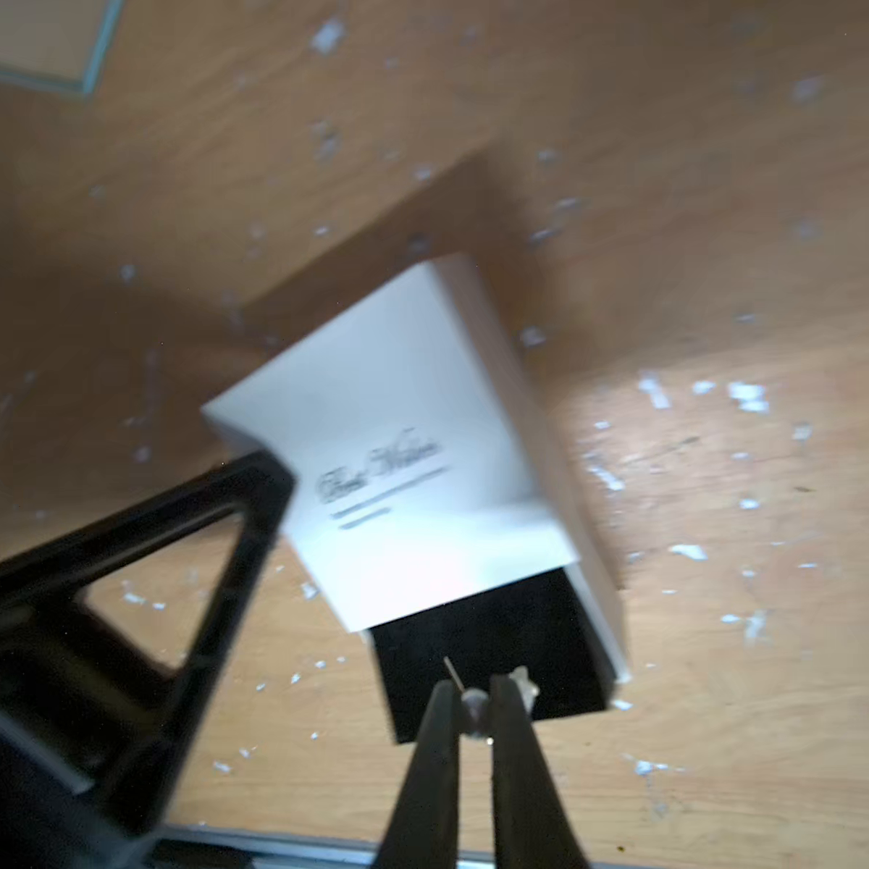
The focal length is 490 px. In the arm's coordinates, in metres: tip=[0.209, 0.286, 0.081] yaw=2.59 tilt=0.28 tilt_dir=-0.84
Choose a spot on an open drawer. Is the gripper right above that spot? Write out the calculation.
Open drawer: pixel (481, 623)
Going straight down, the gripper lands at: (515, 578)
Offset right in the image ≈ -0.009 m
Offset up in the image ≈ -0.017 m
Image right, in the arm's axes = (cos(yaw), sin(yaw)) = (cos(2.59), sin(2.59)) = (-0.852, 0.524)
Image up, in the arm's axes = (-sin(yaw), cos(yaw)) = (-0.524, -0.852)
Move = offset right × image right + offset up × image up = -0.009 × (-0.852, 0.524) + (-0.017) × (-0.524, -0.852) = (0.017, 0.010) m
New position = tip + move = (0.209, 0.286) + (0.017, 0.010) = (0.226, 0.296) m
Length of the move = √(0.017² + 0.010²) = 0.01972 m
Lined up (within 0.02 m)? 0.01972 < 0.02, so yes
